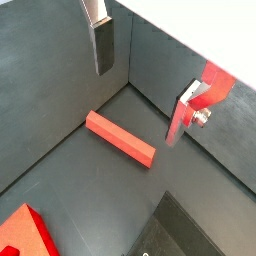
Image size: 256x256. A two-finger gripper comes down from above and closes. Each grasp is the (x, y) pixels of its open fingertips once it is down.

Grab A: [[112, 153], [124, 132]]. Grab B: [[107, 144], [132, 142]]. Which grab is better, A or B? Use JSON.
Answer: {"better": "A", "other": "too_narrow"}

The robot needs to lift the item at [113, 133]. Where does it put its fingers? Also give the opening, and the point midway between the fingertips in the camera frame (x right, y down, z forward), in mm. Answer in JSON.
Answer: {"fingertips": [[111, 161], [133, 130]], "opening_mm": 70, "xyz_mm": [-4, 25, 322]}

